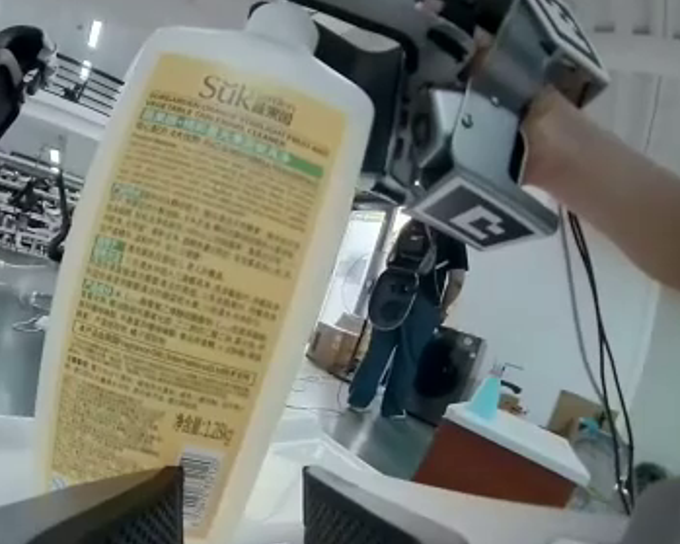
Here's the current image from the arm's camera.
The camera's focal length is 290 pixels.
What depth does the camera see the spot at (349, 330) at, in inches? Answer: 147.1in
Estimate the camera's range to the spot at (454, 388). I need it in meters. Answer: 2.544m
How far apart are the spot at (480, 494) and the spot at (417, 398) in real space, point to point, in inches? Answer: 83.9in
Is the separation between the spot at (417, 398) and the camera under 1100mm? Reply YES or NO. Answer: NO
